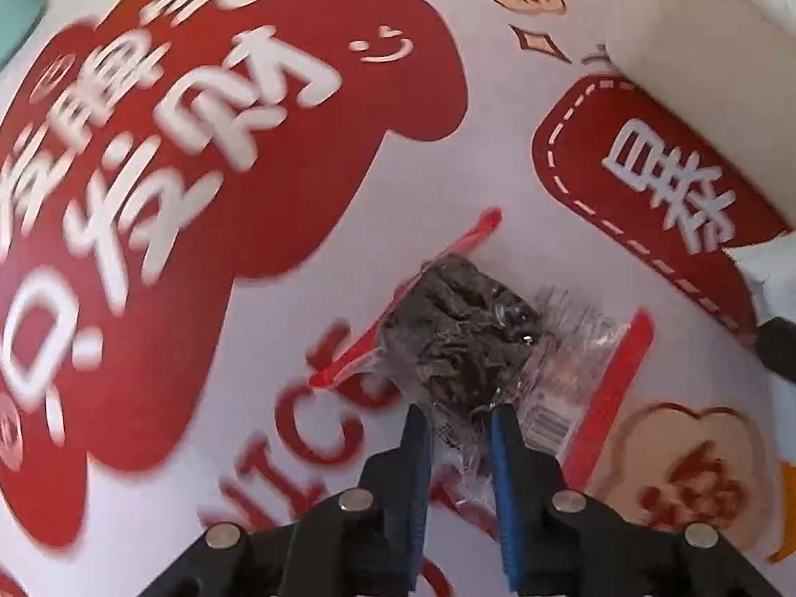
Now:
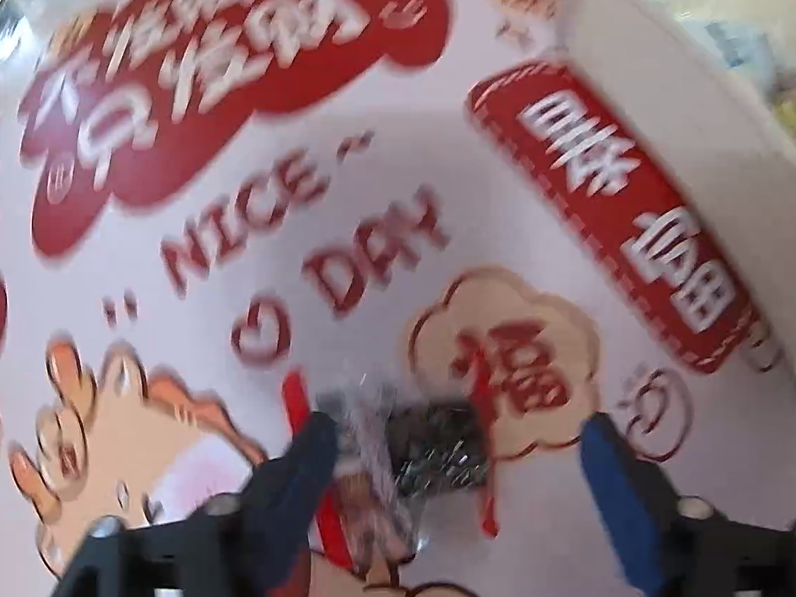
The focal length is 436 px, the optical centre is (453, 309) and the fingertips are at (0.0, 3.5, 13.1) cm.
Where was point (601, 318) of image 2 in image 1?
[757, 408]
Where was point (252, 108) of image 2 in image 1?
[228, 269]
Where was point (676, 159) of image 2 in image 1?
[772, 172]
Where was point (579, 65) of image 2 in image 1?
[628, 75]
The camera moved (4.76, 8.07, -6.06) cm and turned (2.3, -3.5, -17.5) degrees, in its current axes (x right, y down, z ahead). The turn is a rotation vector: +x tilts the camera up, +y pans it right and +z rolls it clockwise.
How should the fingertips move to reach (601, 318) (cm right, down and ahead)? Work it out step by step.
Same point in image 1: (757, 408)
Lens distortion: too large to triangulate
Depth by eye ≈ 20.0 cm
Right of the camera ≈ 7.1 cm
Down from the camera ≈ 0.4 cm
From the fingertips = (right, down, depth) - fingertips = (7.1, 0.4, 20.0) - (0.0, 3.5, 13.1) = (7.1, -3.1, 6.9) cm
Would closing now pinch that exact spot? no
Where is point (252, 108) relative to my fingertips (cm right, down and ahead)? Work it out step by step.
Same point in image 1: (228, 269)
Lens distortion: too large to triangulate
Depth by eye ≈ 20.5 cm
Right of the camera ≈ -11.2 cm
Down from the camera ≈ -11.3 cm
From the fingertips = (right, down, depth) - fingertips = (-11.2, -11.3, 20.5) - (0.0, 3.5, 13.1) = (-11.2, -14.8, 7.4) cm
Would closing now pinch that exact spot? no
